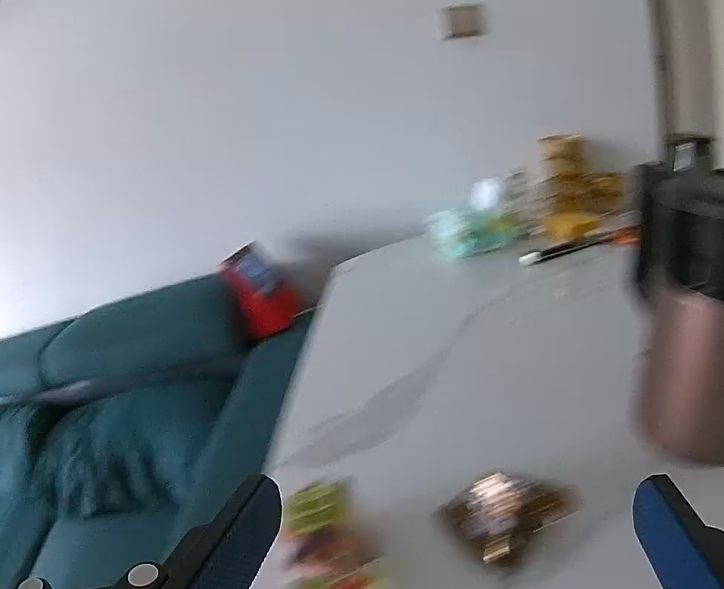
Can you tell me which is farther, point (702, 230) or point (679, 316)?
point (679, 316)

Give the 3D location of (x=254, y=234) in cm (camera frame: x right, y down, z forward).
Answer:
(-29.0, -16.3, 118.4)

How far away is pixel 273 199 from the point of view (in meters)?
1.140

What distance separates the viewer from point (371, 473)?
0.415 meters

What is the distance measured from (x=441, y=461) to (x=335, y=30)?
968mm

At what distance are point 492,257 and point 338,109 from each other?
52.1 cm

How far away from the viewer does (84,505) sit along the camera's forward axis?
915mm

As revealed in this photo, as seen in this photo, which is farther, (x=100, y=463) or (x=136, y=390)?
(x=136, y=390)

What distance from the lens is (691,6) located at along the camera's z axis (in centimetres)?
158.9

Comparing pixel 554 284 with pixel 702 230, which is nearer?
pixel 702 230

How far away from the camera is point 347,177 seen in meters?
1.094

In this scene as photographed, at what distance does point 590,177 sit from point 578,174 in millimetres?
49

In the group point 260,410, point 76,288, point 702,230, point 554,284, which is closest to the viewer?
point 702,230

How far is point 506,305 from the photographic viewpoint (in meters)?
0.665

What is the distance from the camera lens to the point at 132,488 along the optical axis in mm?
923

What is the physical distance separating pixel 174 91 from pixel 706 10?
2475 mm

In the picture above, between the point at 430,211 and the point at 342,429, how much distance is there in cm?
73.1

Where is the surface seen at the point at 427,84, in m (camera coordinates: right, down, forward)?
(0.132, -0.494, 0.977)

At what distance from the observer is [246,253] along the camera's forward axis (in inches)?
42.37

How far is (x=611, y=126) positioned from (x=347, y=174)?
0.660 m

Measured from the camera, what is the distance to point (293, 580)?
0.922ft

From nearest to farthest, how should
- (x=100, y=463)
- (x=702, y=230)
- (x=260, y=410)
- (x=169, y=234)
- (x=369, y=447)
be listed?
(x=702, y=230) < (x=369, y=447) < (x=260, y=410) < (x=100, y=463) < (x=169, y=234)

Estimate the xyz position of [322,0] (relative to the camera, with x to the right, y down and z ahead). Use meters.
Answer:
(-0.130, -0.701, 0.921)
